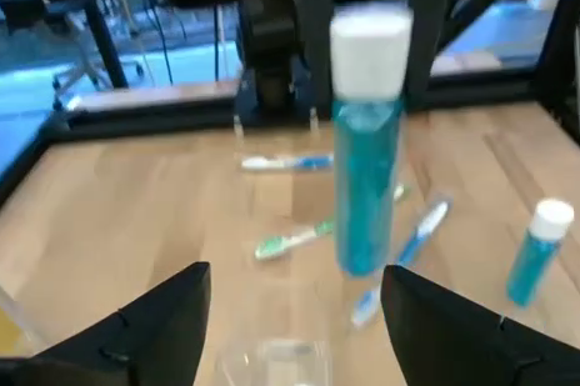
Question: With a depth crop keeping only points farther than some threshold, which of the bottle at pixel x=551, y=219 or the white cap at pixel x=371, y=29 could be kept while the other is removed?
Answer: the bottle

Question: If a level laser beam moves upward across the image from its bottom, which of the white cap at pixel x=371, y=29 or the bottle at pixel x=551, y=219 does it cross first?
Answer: the bottle

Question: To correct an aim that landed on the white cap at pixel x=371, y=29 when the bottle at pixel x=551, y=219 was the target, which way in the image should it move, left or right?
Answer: right

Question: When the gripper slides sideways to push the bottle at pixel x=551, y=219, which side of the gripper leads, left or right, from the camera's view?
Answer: right

